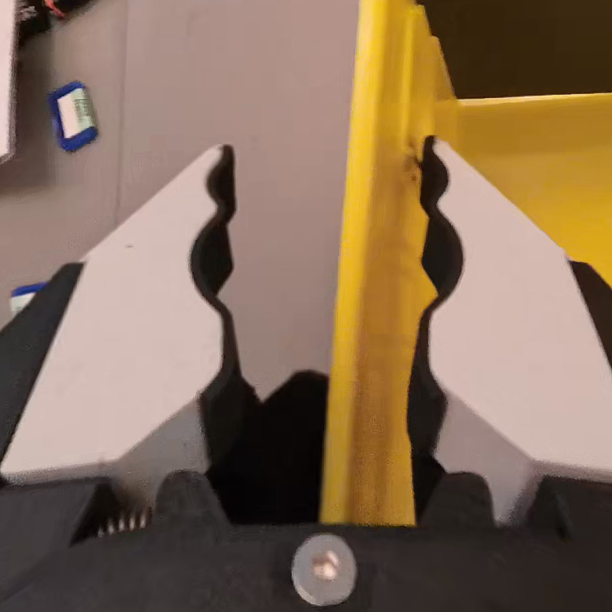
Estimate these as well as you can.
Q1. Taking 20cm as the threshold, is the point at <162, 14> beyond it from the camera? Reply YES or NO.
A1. YES.

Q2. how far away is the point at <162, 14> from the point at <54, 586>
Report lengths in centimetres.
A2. Around 27.2cm, point to point.

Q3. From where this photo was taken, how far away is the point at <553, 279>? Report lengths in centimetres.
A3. The depth is 8.7cm.

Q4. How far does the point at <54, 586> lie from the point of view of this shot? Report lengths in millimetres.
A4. Its depth is about 55mm.

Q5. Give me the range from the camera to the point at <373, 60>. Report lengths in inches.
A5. The point at <373, 60> sits about 4.3in away.

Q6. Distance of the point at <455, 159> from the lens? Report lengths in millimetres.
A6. It's about 114mm away.

